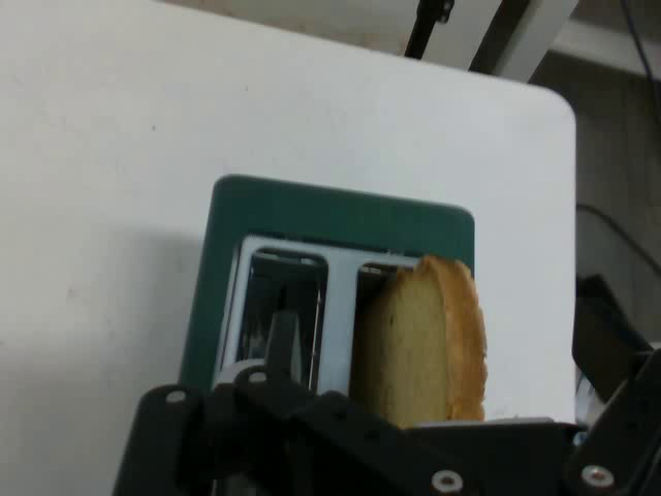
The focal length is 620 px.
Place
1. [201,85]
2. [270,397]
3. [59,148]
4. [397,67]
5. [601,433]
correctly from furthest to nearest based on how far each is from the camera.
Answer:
[397,67], [201,85], [59,148], [270,397], [601,433]

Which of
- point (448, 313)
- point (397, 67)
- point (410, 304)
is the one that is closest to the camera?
point (448, 313)

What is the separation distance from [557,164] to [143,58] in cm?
36.6

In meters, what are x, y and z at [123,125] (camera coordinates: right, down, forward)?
(-0.165, -0.097, 0.498)

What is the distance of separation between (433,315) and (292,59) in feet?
1.210

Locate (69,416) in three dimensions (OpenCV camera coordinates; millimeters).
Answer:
(-168, 109, 405)

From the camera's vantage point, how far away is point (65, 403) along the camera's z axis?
0.408 meters

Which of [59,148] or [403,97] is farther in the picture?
[403,97]

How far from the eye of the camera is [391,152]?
528mm

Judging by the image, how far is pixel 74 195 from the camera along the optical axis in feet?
1.534

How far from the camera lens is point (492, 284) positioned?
0.490 m

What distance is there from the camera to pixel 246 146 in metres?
0.508

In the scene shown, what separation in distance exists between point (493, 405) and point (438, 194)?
6.81 inches

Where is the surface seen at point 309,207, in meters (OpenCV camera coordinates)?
(-0.011, -0.019, 0.300)

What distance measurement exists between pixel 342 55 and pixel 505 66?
0.739 metres

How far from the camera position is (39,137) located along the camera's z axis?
0.483m

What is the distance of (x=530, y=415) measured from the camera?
1.480 feet

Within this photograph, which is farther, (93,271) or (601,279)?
(601,279)

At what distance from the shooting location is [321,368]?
27.1 centimetres

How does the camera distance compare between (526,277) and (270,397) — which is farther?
(526,277)

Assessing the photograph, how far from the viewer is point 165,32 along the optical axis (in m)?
0.542

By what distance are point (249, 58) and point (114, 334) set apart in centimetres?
26.4

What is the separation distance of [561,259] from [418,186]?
12.9 cm
